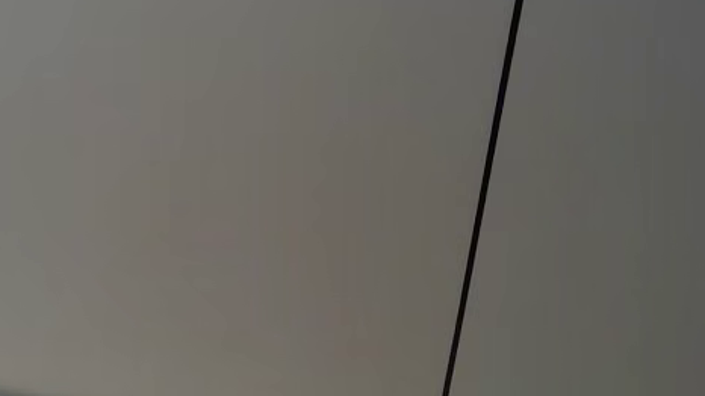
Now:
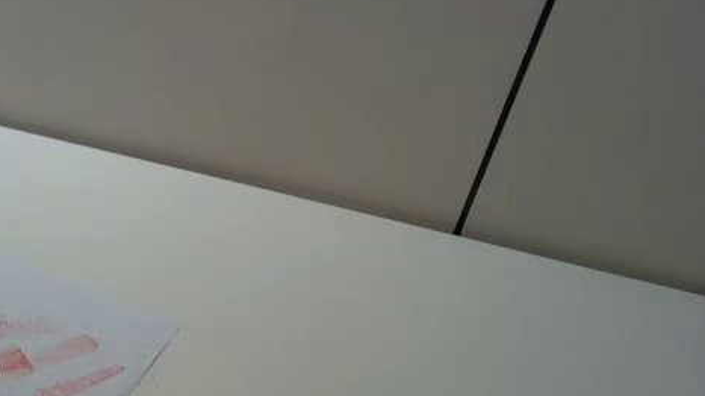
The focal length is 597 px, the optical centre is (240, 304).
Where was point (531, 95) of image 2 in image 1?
[463, 372]
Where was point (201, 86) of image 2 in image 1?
[204, 372]
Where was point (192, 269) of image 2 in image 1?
out of view
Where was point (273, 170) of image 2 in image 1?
out of view
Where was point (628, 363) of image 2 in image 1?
out of view
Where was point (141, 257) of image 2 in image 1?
out of view
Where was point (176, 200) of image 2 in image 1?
out of view
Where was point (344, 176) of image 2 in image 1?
out of view
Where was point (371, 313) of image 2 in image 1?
out of view
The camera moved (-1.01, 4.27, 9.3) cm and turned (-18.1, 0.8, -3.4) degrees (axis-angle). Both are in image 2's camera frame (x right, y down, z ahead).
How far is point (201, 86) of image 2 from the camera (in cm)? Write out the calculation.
Match in image 1: (204, 372)
Lens distortion: small
Corrected for the turn = (204, 372) rotated by (18.1, -0.8, 3.4) degrees = (197, 179)
Disparity in y = 179 - 86 = 93 px
Pixels from centre = 179 - 304 = -125 px
Depth = (focal length * move down - pixels from centre * move ahead) / disparity = (597 * 4.27 - (-125) * 9.3) / 93 = (2549.19 - (-1162.5)) / 93 = 3711.69 / 93 = 39.9 cm
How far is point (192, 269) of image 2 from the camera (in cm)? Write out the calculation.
Match in image 1: out of view, so can't triangulate
Depth ≈ 33.5 cm
